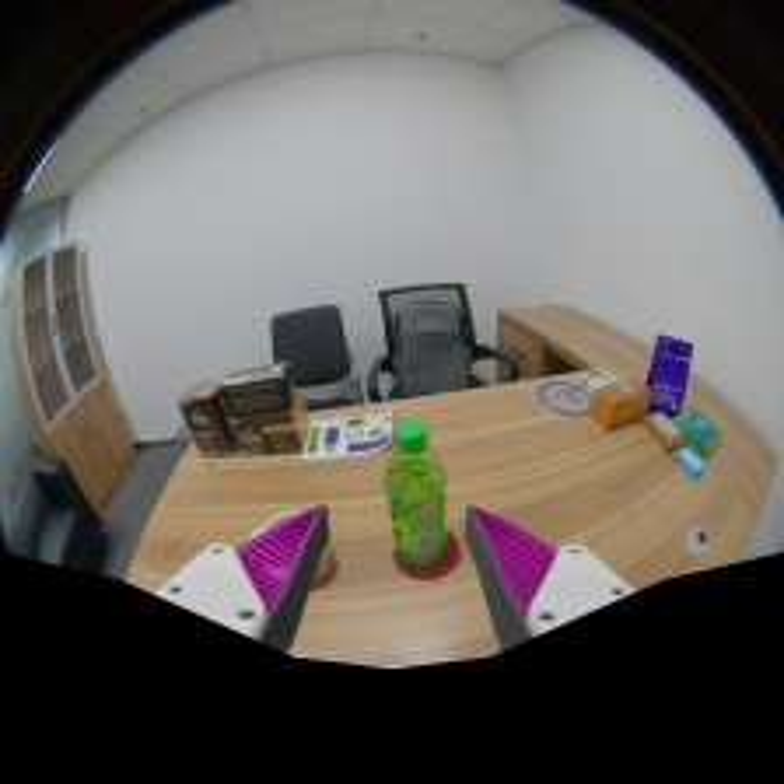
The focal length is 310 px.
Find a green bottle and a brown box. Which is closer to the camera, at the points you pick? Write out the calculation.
Green bottle: at (418, 498), depth ≈ 27.5 cm
Brown box: at (621, 407), depth ≈ 48.9 cm
Comparison: 27.5 < 48.9
Closer to the camera: green bottle
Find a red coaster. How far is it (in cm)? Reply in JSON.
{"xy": [439, 568], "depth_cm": 33.2}
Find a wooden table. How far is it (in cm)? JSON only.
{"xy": [526, 456], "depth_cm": 50.1}
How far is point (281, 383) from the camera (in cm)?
51.8
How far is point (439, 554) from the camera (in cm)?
33.9
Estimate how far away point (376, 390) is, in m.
1.283
